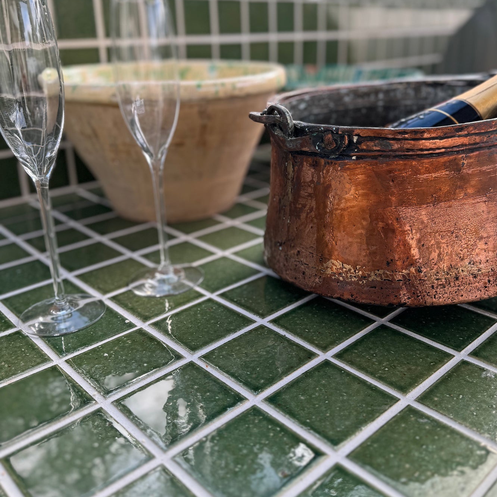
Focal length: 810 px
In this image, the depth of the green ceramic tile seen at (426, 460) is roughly 49.5 cm.
